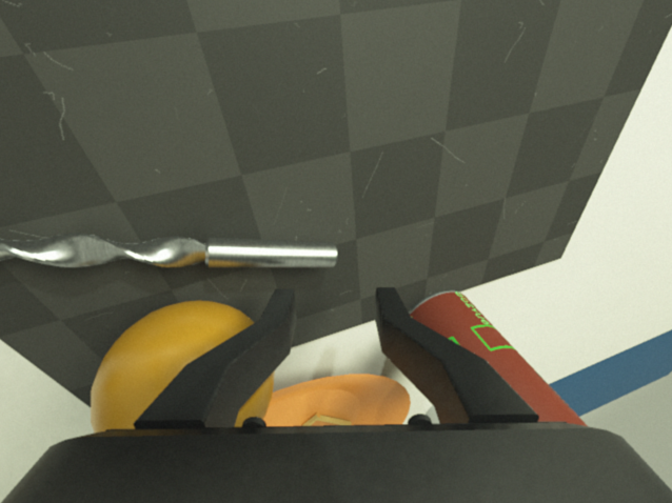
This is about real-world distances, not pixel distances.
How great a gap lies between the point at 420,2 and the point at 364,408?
270mm

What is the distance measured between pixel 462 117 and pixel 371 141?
0.143 feet

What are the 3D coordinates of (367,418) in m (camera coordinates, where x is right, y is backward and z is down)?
(0.027, -0.265, 0.149)

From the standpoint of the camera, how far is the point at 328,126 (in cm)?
11.5

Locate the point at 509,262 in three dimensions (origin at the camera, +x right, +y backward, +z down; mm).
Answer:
(119, -205, 8)

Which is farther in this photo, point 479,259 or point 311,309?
point 479,259

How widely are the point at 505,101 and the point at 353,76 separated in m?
0.074

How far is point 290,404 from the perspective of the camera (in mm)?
219

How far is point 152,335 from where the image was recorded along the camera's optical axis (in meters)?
0.103

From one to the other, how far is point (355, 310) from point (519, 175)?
11.9 cm

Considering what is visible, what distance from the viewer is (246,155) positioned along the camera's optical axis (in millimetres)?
112

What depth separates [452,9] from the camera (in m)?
0.106

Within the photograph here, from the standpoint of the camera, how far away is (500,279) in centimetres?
21.8

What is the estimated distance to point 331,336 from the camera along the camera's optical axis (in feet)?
0.637

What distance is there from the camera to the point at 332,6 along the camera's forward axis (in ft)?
0.310

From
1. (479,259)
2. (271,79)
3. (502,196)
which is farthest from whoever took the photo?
(479,259)

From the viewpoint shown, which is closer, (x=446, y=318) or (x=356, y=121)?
(x=356, y=121)
